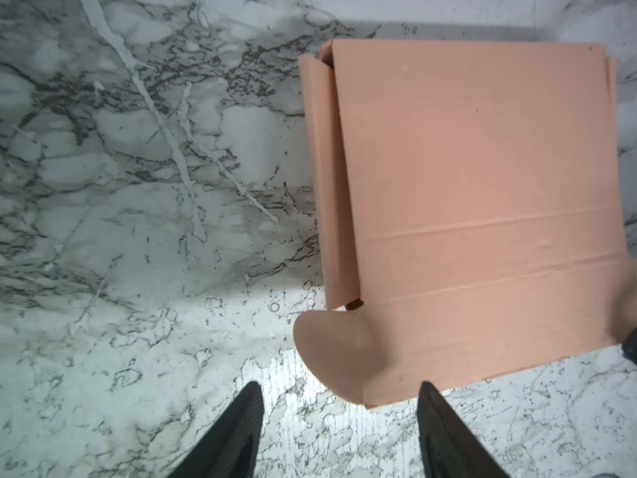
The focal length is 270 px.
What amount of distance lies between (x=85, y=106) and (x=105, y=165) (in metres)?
0.027

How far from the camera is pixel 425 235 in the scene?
0.110 meters

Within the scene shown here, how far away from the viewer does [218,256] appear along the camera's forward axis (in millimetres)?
152

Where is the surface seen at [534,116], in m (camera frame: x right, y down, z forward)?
(0.101, -0.054, 0.119)

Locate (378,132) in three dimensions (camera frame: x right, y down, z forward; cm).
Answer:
(2.5, -4.1, 10.9)

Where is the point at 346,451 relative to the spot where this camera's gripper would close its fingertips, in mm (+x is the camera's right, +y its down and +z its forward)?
(12, 73, 73)

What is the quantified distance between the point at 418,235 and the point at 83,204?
0.164 meters

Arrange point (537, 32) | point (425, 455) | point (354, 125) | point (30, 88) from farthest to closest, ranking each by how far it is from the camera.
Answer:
point (537, 32)
point (30, 88)
point (354, 125)
point (425, 455)

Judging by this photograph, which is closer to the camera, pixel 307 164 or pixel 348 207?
pixel 348 207

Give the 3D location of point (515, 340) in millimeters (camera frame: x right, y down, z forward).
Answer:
(89, 43, 113)

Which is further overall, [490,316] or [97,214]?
[97,214]

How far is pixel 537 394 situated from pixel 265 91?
26.3 centimetres

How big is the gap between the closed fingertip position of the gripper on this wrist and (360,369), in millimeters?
17

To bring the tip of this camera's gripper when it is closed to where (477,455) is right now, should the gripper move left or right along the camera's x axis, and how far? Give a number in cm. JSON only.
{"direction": "right", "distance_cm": 3.2}

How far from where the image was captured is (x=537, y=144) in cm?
11.8

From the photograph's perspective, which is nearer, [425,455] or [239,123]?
[425,455]

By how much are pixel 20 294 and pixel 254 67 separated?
0.521 ft

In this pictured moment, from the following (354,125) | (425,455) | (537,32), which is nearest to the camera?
(425,455)

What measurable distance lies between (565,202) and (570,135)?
0.101ft

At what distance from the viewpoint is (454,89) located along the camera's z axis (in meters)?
0.114

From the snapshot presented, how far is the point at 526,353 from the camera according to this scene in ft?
0.373

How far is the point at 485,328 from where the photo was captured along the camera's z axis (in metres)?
0.111

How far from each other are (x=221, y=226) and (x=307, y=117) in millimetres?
75

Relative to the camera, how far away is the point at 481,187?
0.114m

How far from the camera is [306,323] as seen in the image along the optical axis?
116 mm

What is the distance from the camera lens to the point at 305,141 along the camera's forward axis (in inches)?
6.06

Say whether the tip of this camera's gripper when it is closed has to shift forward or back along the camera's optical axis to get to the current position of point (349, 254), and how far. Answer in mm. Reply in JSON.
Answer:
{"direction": "forward", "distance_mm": 18}
